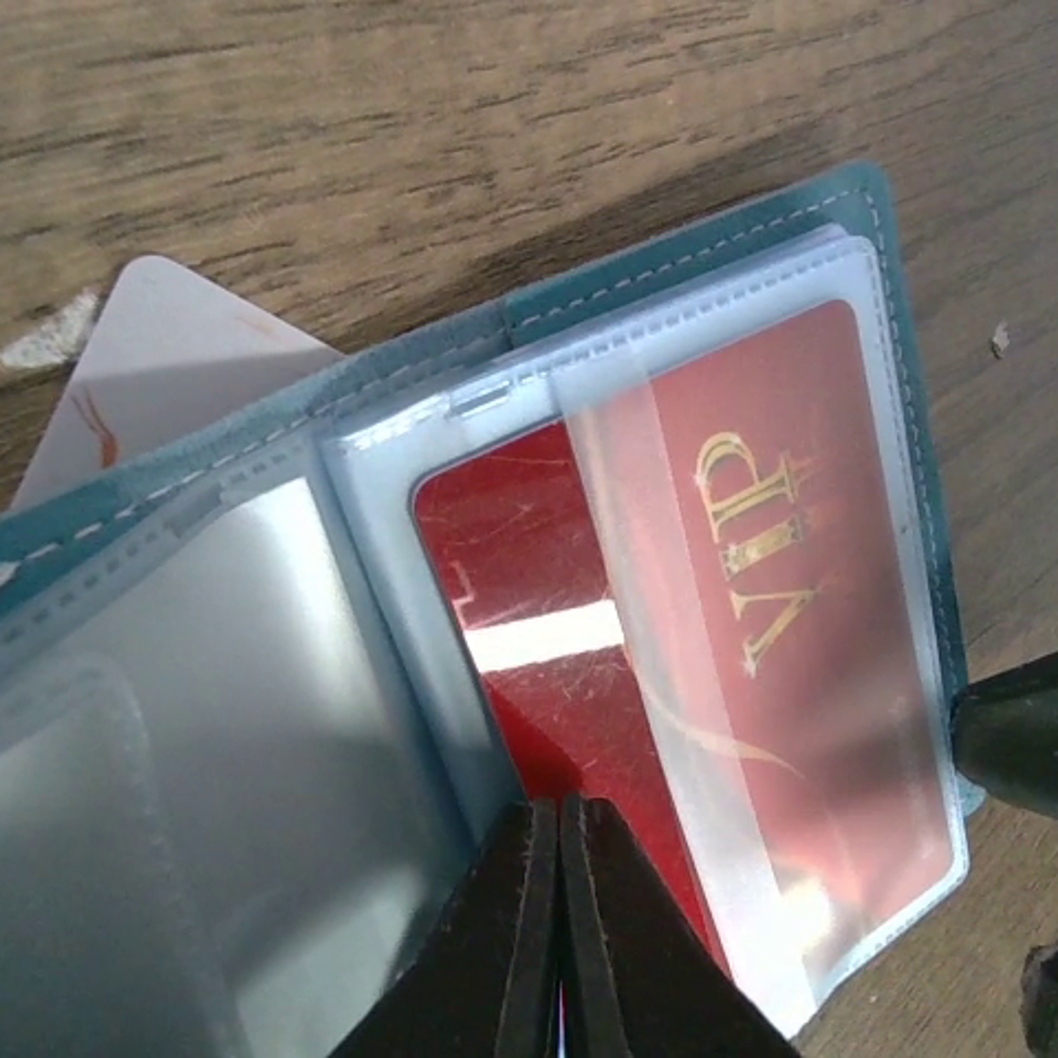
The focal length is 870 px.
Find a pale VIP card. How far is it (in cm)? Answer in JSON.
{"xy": [179, 353], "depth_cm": 7.5}
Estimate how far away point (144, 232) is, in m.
0.07
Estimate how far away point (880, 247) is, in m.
0.11
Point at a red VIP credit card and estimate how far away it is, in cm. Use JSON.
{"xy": [704, 516], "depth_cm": 9.2}
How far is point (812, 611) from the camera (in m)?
0.10
